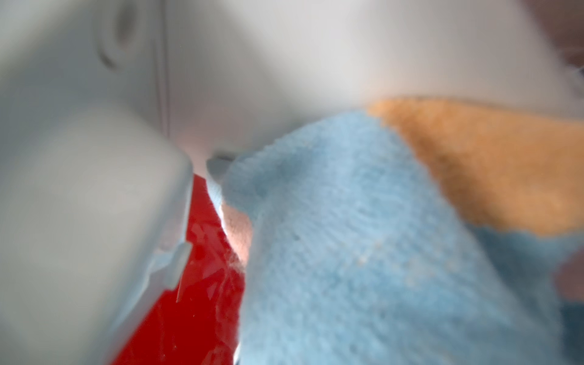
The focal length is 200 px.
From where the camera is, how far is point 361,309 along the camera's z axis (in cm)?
6.0

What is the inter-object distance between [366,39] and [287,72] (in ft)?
0.063

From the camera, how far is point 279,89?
0.184ft

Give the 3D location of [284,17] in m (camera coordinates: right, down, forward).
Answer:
(0.000, -0.034, 0.045)

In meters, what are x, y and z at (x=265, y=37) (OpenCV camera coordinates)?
(-0.005, -0.032, 0.048)

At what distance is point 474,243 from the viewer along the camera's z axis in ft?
0.199

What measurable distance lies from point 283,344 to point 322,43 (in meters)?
0.077

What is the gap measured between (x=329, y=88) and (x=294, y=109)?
0.036 feet

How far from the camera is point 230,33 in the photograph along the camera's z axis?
1.94 inches

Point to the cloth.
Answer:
[363,236]

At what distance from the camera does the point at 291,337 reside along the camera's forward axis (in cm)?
6.2

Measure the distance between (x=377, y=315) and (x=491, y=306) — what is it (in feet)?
0.100

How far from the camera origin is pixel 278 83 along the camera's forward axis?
0.055m

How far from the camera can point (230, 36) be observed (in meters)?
0.050

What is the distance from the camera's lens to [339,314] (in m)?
0.060
